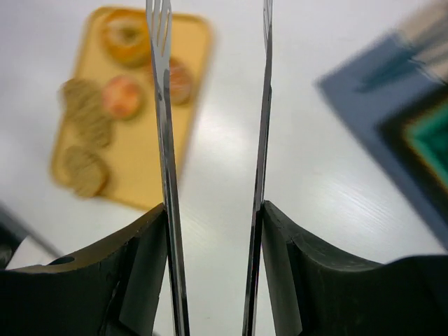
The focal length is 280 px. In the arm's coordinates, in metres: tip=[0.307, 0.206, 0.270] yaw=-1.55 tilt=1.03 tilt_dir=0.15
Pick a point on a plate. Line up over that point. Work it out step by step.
Plate: pixel (430, 140)
Where the gripper would land: (259, 207)
Offset right in the picture ≈ 0.211 m
Offset up in the picture ≈ 0.076 m
Picture right, in the arm's axes = (cos(yaw), sin(yaw)) = (cos(-1.55), sin(-1.55)) = (0.021, -1.000)
Picture up, in the arm's axes = (-sin(yaw), cos(yaw)) = (1.000, 0.021)
Move = offset right × picture right + offset up × picture up = 0.211 × (0.021, -1.000) + 0.076 × (1.000, 0.021) = (0.080, -0.209) m
New position = tip + move = (0.307, 0.206) + (0.080, -0.209) = (0.387, -0.003) m
Length of the move = √(0.080² + (-0.209)²) = 0.224 m
Lined up to begin with (within 0.02 m)? 0.224 ≥ 0.02, so no
